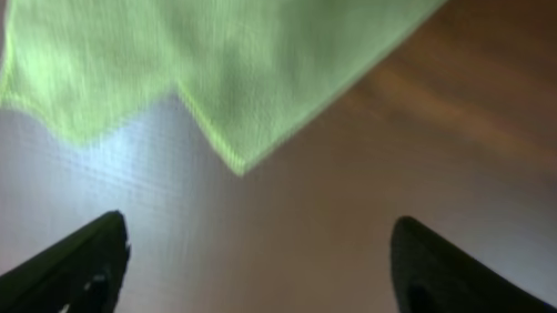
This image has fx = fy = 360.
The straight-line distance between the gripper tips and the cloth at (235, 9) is 0.108 m.
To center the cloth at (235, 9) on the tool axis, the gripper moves 0.010 m left and 0.046 m up.
